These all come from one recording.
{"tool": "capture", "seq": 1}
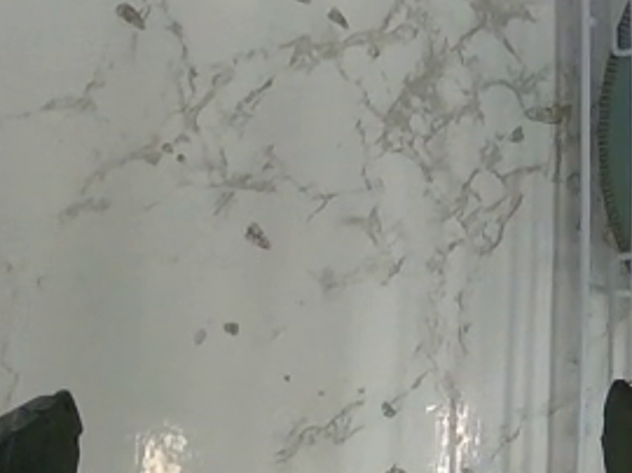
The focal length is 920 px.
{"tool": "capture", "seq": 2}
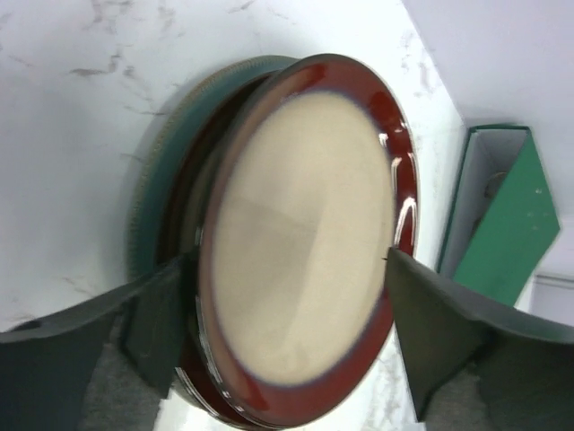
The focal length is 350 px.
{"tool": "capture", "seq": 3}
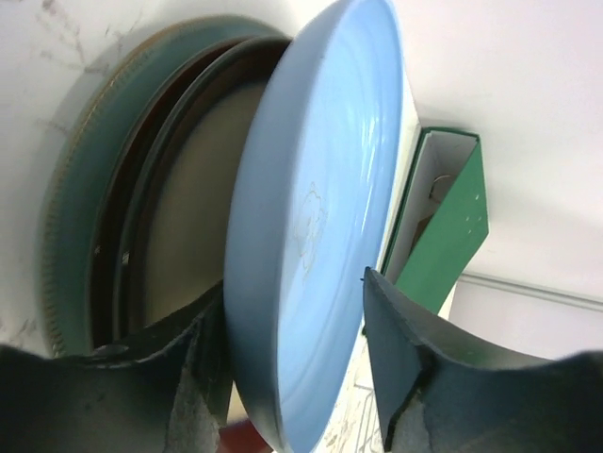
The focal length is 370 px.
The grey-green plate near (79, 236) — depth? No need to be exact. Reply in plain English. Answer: Judging by eye, the grey-green plate near (79, 236) is 14 cm from the camera.
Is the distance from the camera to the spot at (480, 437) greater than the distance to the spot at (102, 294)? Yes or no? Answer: No.
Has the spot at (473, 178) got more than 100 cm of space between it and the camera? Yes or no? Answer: No.
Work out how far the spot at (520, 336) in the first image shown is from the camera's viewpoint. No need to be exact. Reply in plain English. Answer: From where the picture was taken, the spot at (520, 336) in the first image shown is about 38 cm away.
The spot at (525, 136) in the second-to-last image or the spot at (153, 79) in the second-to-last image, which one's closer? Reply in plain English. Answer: Of the spot at (153, 79) in the second-to-last image and the spot at (525, 136) in the second-to-last image, the shallower in depth is the spot at (153, 79) in the second-to-last image.
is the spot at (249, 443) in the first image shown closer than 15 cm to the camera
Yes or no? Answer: No.
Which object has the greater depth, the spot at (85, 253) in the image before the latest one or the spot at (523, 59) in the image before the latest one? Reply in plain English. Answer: Ranking the spot at (85, 253) in the image before the latest one and the spot at (523, 59) in the image before the latest one by depth, the farther comes out as the spot at (523, 59) in the image before the latest one.
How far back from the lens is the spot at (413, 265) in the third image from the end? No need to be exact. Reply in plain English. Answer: The spot at (413, 265) in the third image from the end has a depth from the camera of 35 cm.
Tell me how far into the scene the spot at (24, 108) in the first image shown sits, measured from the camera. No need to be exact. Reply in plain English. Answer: Along the camera's viewing axis, the spot at (24, 108) in the first image shown is 29 cm out.
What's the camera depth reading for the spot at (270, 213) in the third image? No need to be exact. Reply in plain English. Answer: From the lens, the spot at (270, 213) in the third image is about 9 cm away.
